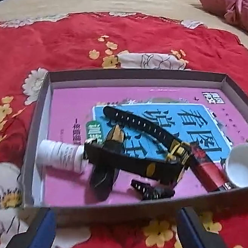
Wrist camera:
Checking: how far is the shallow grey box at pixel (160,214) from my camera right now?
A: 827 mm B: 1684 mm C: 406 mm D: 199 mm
D
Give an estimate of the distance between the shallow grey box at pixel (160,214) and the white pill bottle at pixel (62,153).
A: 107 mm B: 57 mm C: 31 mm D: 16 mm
A
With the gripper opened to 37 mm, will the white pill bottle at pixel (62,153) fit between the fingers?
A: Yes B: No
A
